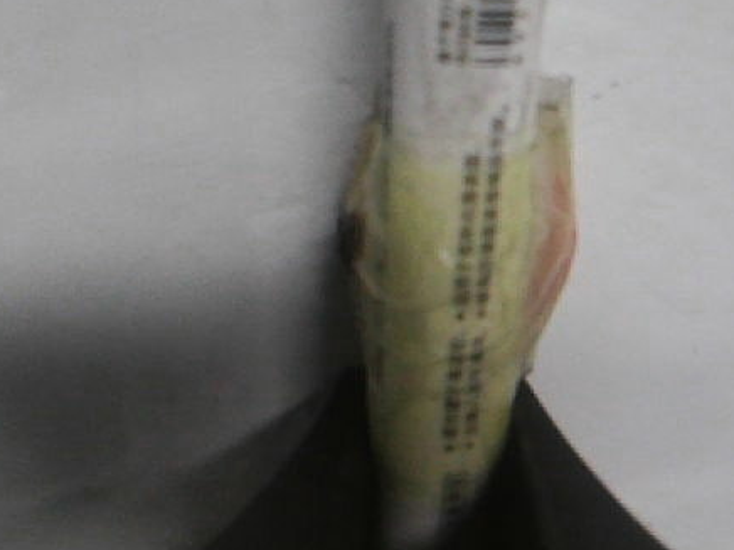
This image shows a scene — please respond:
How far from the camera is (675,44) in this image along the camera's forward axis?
96 mm

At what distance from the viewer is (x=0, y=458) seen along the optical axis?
0.12 meters

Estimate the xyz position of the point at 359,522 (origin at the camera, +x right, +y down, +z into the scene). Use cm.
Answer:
(-0.1, 2.5, 8.8)

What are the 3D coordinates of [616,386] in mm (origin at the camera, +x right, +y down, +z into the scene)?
(36, 16, 118)

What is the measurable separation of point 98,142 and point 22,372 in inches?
1.32

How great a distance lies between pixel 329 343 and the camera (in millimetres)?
111

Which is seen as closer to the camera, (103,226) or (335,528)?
(335,528)

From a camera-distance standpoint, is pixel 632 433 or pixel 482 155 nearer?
pixel 482 155

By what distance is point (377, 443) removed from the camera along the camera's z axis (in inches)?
3.74

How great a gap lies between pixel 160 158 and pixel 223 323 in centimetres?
2.3

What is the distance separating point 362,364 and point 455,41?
5.2cm

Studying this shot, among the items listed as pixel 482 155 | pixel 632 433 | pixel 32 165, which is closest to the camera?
pixel 482 155

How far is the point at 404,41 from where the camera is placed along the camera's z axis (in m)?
0.07

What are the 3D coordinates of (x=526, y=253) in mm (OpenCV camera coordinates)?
(17, -2, 86)

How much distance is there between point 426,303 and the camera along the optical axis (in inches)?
3.35

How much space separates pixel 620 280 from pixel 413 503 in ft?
0.13

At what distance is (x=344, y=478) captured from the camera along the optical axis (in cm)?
8.7

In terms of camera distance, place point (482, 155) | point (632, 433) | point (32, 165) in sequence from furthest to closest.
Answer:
point (632, 433)
point (32, 165)
point (482, 155)

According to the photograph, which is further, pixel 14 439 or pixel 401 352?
pixel 14 439

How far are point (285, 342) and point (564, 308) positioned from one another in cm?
3.8

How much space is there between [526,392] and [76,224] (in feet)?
0.19

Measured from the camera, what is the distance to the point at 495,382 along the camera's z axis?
9.1 centimetres

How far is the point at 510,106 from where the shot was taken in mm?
77
